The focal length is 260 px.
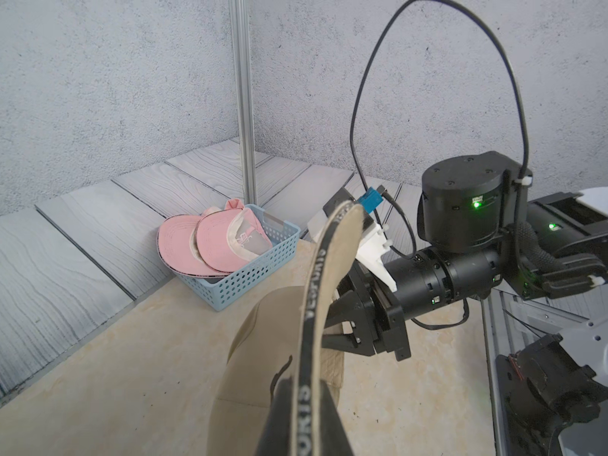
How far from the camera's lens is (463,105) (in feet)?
1.788

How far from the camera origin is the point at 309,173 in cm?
74.0

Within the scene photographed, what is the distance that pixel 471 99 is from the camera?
536mm

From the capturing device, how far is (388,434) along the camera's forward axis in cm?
37.7

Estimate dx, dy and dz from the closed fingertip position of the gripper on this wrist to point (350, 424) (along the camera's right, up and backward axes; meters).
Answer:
(0.075, -0.229, -0.291)

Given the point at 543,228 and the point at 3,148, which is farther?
the point at 3,148

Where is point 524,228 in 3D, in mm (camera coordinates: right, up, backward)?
(182, 0, -219)

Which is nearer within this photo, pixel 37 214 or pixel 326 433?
pixel 326 433

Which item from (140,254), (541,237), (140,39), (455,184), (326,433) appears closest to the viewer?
(326,433)

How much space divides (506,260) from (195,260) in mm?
500

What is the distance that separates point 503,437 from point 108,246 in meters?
0.740

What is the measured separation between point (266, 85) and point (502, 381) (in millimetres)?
796

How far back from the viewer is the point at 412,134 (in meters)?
0.605

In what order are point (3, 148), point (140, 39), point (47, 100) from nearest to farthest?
point (3, 148) → point (47, 100) → point (140, 39)

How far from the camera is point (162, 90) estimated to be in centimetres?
52.8

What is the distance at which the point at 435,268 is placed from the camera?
0.766ft

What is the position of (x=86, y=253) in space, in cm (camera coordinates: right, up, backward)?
(-40.1, -4.5, -45.0)

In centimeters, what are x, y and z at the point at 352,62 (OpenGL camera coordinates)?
(10.7, 34.4, -59.5)

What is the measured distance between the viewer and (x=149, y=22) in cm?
47.5

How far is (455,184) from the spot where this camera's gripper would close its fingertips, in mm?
179

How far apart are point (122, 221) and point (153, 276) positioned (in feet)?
0.459

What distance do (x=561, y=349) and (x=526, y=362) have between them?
0.049m

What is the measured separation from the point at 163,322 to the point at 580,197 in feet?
2.030

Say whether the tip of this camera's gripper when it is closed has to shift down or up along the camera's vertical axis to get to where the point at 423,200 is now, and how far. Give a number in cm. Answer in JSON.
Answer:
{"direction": "up", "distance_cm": 7.6}

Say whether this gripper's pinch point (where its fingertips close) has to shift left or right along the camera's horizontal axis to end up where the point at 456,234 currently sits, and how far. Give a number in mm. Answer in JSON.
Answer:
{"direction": "right", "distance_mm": 128}

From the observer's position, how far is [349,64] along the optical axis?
0.600 m

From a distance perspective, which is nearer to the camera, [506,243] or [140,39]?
[506,243]
